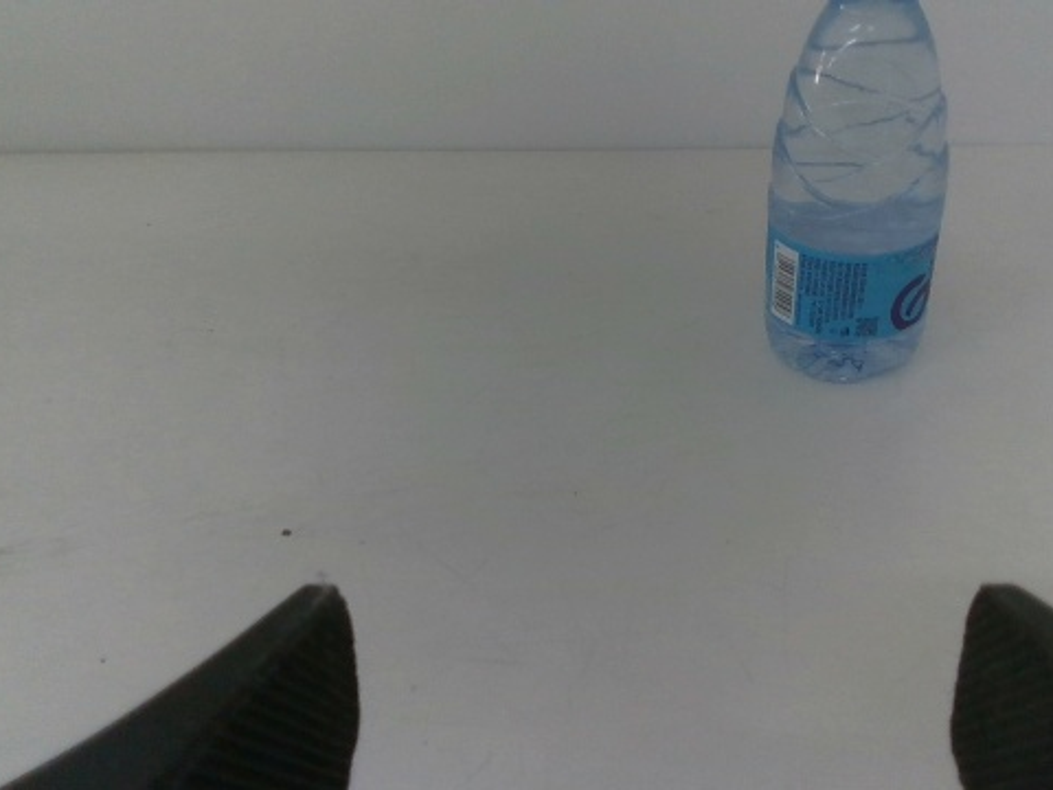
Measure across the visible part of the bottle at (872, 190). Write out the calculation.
True span ≈ 6.2 cm
Edge pixels: (771, 187), (944, 193)
Span in pixels = √((944 - 771)² + (193 - 187)²) = 173 px
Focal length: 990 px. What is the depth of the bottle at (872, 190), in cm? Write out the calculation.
Distance from the camera = focal length × true span / span in pixels = 990 × 6.2 / 173 = 35.5 cm
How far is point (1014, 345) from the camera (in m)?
0.425
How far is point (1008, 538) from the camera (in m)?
0.336
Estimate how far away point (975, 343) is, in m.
0.427
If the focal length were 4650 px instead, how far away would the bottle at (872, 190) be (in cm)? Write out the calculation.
Distance from the camera = focal length × true span / span in pixels = 4650 × 6.2 / 173 = 166.6 cm
